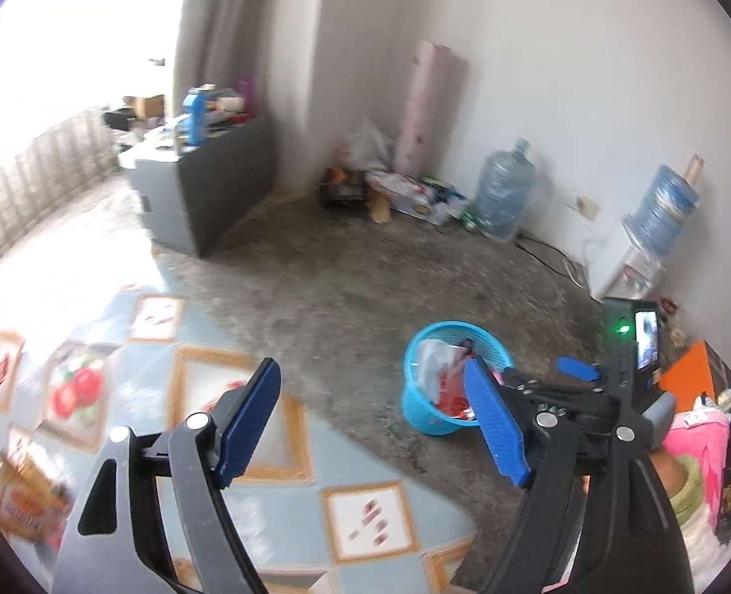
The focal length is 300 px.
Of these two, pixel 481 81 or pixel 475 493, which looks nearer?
pixel 475 493

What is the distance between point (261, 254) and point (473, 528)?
1037 mm

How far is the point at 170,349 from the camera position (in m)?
0.257

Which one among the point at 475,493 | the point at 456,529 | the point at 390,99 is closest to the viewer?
the point at 456,529

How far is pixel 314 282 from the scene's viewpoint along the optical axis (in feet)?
3.232

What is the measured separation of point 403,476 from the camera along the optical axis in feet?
0.709

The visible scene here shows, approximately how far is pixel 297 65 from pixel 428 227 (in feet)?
3.027

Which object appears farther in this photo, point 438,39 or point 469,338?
point 438,39

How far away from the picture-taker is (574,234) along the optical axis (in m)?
1.257

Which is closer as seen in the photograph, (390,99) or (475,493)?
(475,493)

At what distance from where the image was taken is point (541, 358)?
0.881 m

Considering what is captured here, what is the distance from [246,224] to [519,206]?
1.200 metres

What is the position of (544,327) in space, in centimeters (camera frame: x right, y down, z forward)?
(67.5, 12.0, 97.9)

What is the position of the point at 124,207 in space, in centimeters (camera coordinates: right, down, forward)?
(-129.2, -45.8, 114.9)

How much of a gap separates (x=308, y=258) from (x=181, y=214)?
0.490 m

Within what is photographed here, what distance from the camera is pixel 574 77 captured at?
31.63 inches

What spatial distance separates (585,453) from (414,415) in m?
0.662

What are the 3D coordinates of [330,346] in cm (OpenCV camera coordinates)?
(-9.9, 14.1, 83.7)

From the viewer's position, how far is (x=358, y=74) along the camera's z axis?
3.702 ft

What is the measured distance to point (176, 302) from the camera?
0.296 m

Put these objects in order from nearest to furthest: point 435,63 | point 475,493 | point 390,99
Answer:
point 475,493 < point 435,63 < point 390,99

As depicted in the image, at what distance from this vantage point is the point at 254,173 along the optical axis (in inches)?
44.70

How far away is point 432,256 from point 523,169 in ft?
1.890
